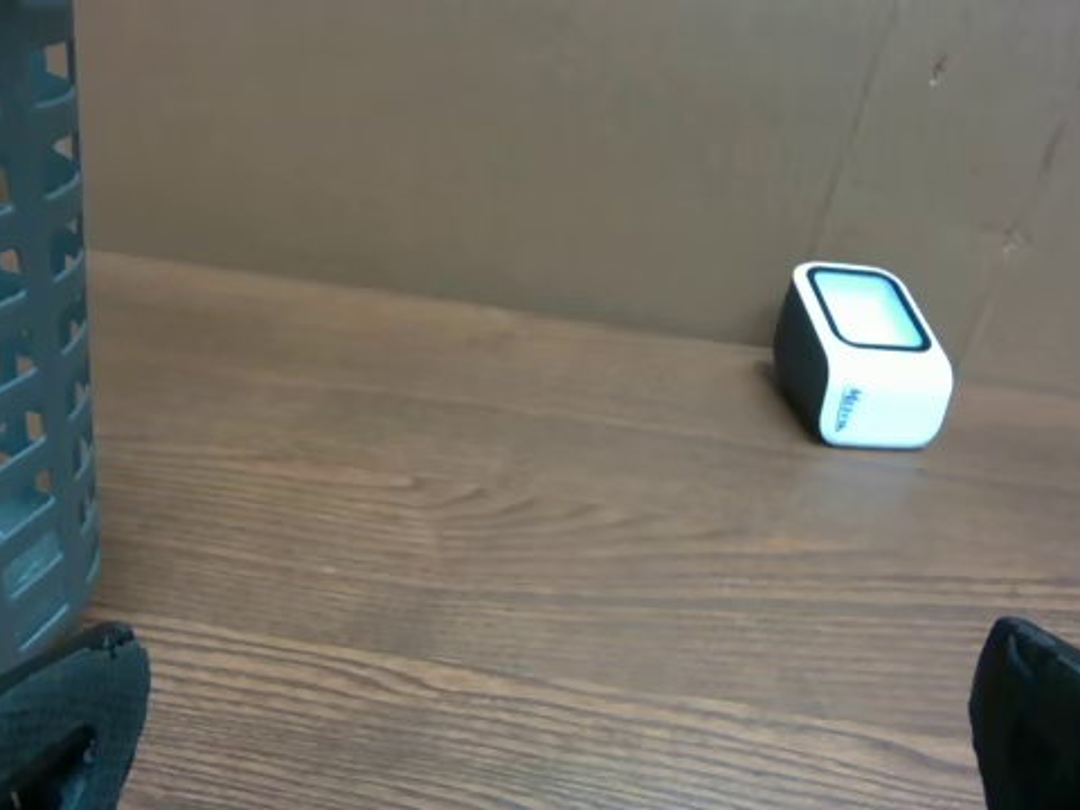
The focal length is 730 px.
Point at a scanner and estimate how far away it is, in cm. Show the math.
Location: (865, 356)
Opposite edges: (775, 348), (950, 366)
Size in the image = √((950 − 775)² + (366 − 348)²) = 176 px
Real size ≈ 11.5 cm
Depth = focal length × real size / size in the image = 730 × 11.5 / 176 = 47.7 cm
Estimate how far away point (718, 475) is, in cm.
44.2
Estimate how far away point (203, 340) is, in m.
0.512
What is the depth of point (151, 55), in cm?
57.0
